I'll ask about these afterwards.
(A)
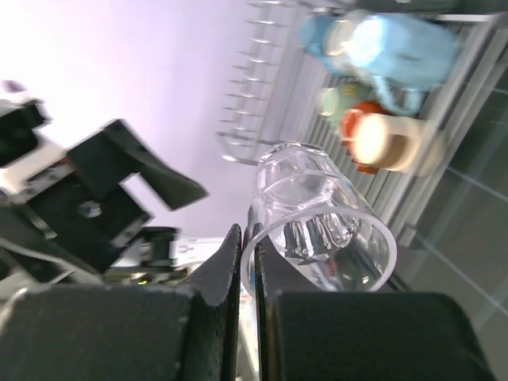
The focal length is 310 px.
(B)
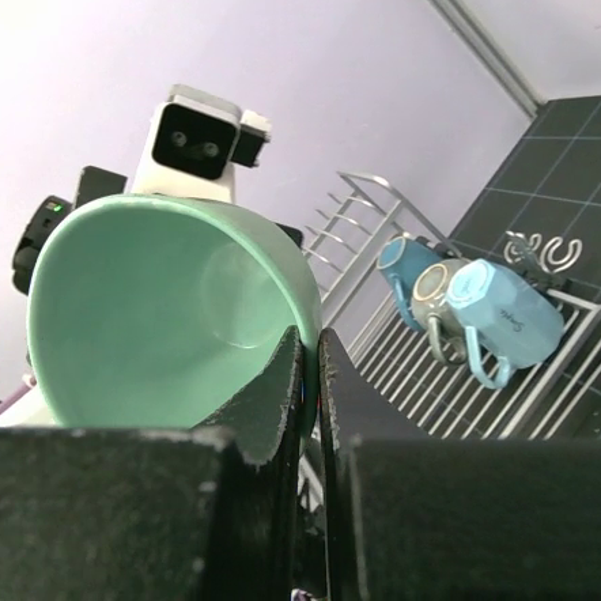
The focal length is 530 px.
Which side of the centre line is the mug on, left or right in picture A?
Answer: Right.
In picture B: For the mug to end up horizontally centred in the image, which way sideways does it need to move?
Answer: Left.
